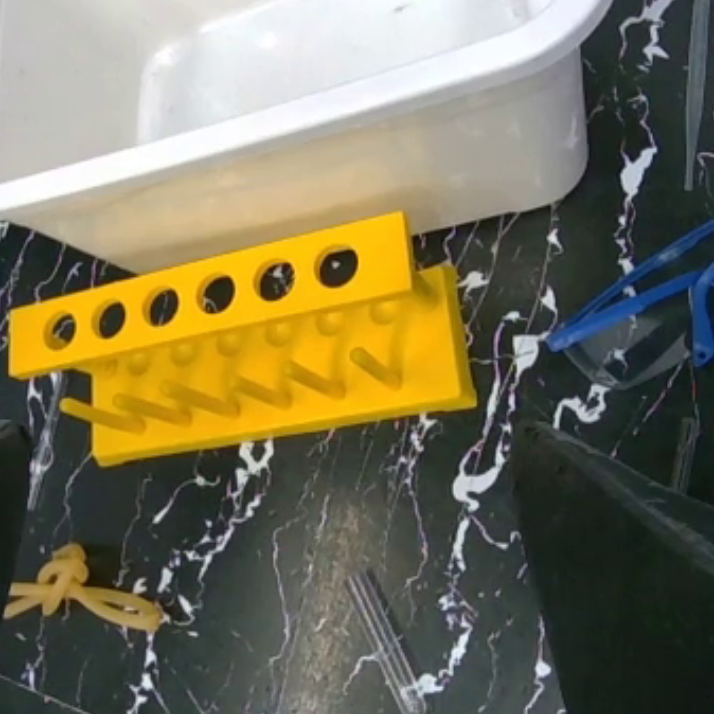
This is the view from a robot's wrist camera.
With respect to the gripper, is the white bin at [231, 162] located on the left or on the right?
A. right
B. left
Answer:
B. left
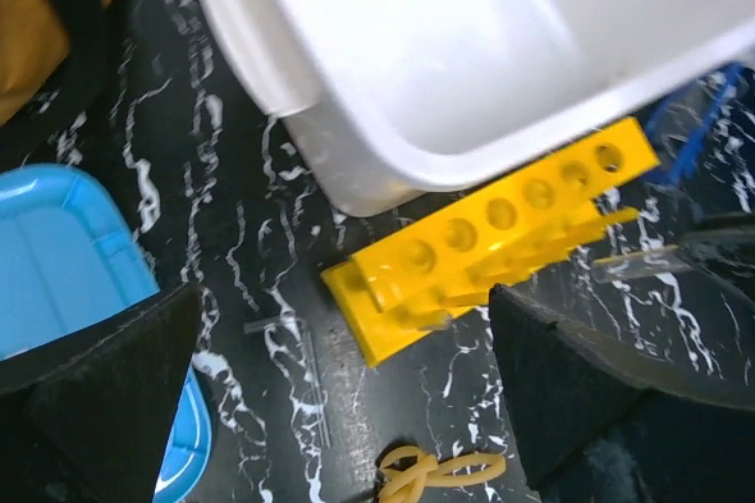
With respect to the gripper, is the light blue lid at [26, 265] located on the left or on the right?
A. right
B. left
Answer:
B. left
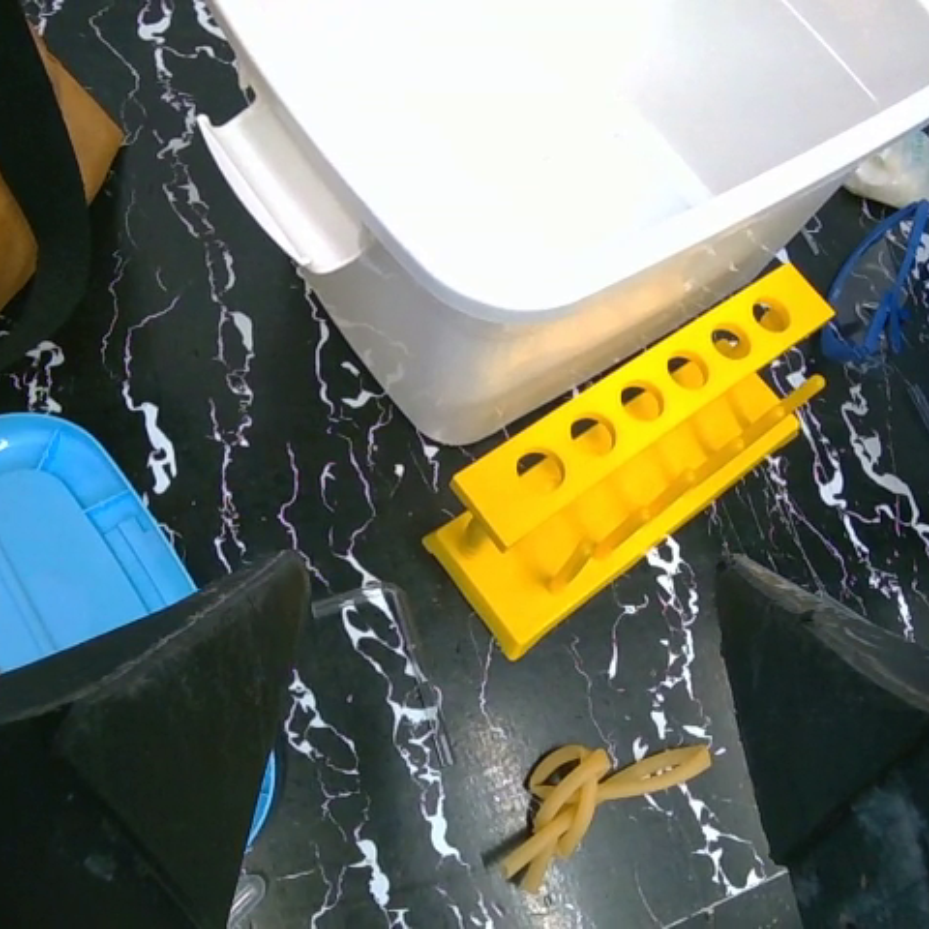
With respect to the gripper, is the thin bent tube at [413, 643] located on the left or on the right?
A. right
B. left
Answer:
B. left
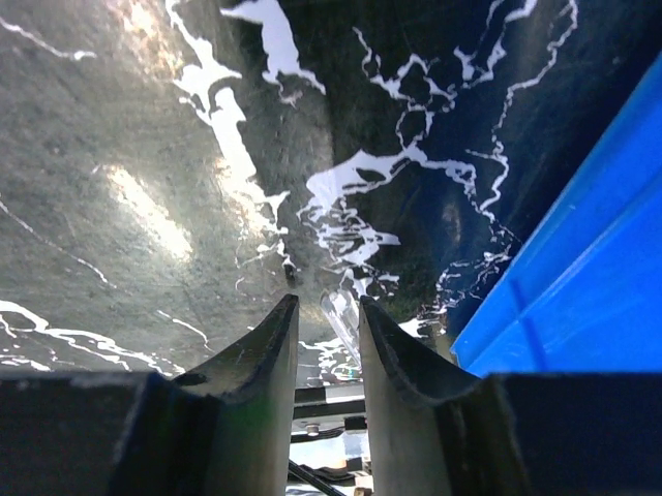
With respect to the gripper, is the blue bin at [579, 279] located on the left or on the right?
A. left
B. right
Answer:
B. right
